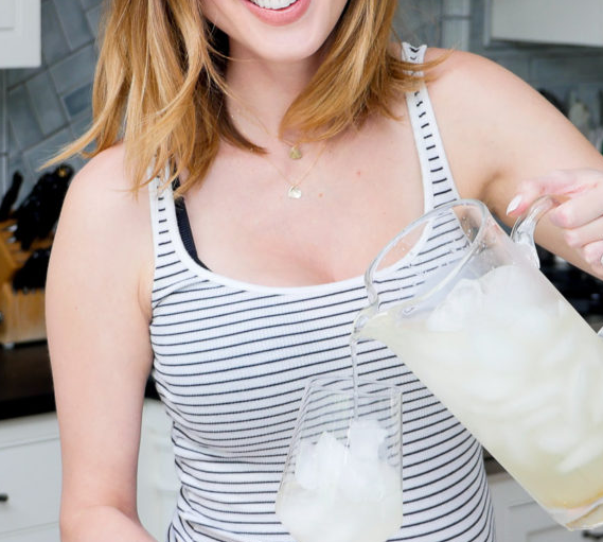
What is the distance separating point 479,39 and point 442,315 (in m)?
2.47

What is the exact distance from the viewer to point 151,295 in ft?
4.42

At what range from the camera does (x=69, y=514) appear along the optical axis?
4.40ft

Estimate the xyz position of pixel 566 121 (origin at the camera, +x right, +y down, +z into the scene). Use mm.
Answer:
(260, -146, 1458)

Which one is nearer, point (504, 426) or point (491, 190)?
point (504, 426)

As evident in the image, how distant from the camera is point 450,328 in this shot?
1004 millimetres

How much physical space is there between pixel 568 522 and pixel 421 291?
211mm

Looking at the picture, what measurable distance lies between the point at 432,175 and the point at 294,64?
0.58ft

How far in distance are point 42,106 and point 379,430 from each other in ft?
6.27

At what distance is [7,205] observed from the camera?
263 cm

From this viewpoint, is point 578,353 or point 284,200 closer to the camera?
point 578,353

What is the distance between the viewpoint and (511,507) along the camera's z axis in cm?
260

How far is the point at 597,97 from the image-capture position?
11.7 ft

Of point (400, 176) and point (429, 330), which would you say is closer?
point (429, 330)

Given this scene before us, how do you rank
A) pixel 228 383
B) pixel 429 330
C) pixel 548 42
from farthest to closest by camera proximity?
pixel 548 42 → pixel 228 383 → pixel 429 330

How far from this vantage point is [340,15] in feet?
4.57

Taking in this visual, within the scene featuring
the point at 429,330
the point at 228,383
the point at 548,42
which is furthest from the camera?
the point at 548,42

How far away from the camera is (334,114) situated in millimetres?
1416

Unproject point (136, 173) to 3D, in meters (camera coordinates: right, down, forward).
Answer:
(-0.15, -0.09, 1.36)

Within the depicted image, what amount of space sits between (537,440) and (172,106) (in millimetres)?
515

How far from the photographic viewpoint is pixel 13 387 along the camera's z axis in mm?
2300

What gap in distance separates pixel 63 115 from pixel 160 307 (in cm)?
157

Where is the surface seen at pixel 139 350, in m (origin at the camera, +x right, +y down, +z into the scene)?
(-0.15, 0.07, 1.36)
